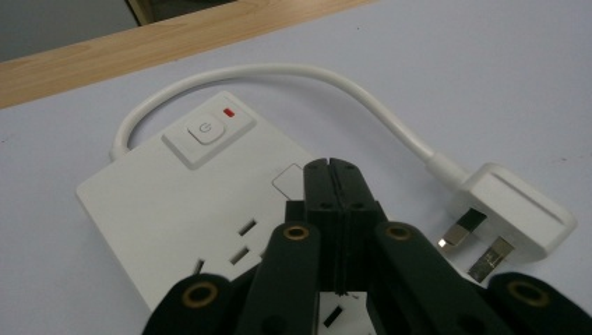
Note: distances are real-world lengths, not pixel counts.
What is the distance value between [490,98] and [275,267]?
18.4 centimetres

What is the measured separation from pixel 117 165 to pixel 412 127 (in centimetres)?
15.4

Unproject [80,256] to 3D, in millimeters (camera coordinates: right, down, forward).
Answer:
(-102, 42, 141)

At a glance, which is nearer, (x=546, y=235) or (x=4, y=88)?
(x=546, y=235)

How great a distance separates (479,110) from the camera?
0.583 ft

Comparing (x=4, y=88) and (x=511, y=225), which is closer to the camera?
(x=511, y=225)

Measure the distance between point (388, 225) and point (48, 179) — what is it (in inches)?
7.26

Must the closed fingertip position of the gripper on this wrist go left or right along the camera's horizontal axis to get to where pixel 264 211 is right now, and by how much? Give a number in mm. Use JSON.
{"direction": "left", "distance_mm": 22}

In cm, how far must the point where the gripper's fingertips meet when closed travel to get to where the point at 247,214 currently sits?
3.2

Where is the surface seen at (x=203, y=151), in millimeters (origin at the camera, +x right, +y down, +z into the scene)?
(-42, -7, 136)

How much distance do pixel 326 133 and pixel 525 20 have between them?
0.602 feet

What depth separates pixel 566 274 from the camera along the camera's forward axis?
126 mm

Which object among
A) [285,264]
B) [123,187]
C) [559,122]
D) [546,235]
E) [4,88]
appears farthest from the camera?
[4,88]

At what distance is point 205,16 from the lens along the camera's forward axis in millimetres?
278

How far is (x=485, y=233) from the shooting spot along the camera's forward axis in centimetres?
12.2

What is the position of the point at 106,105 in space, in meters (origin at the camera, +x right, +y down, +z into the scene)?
(-0.123, -0.040, 0.195)

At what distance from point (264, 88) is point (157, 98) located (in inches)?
2.63

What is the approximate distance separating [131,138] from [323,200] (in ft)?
0.47

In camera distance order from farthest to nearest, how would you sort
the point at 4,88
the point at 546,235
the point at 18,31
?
the point at 18,31
the point at 4,88
the point at 546,235

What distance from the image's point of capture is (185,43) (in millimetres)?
258

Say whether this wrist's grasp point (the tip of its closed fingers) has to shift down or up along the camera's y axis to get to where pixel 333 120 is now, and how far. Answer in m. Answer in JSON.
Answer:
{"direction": "up", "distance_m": 0.035}

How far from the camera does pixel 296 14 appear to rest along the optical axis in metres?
0.26

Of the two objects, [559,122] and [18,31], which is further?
[18,31]

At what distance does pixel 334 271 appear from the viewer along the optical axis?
78 mm

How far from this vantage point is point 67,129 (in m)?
0.19

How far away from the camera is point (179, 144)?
0.14 m

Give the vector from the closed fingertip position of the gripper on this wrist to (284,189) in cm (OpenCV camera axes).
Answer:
(-1.5, 0.1, 1.2)
